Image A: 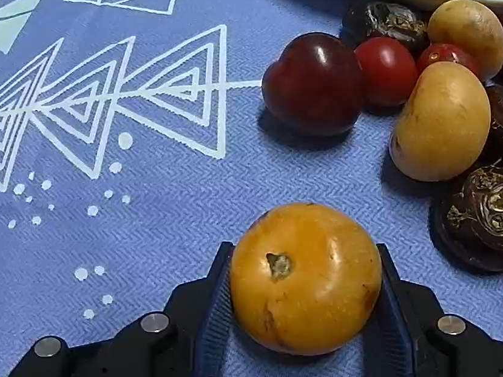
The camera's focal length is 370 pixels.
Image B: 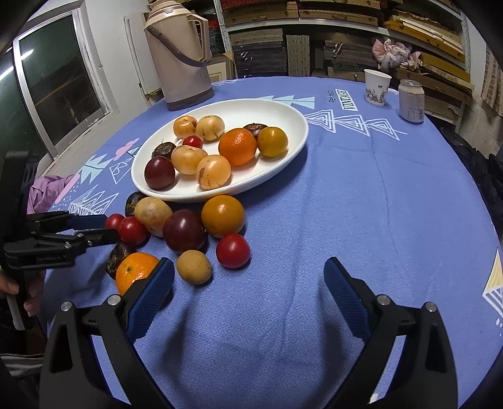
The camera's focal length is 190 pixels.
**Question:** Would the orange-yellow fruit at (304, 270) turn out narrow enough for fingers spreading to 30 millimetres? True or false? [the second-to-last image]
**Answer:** false

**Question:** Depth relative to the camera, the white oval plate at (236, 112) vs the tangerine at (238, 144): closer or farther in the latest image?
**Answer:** farther

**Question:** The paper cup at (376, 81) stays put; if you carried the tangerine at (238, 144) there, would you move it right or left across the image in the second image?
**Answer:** right

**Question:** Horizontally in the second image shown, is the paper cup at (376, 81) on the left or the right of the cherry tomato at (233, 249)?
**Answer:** right

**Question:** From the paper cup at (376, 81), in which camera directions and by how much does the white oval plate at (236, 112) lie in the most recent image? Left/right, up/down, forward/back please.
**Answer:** 318 millimetres left, then 115 millimetres down, then 28 millimetres forward

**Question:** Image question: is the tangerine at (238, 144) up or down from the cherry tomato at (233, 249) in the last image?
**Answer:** up

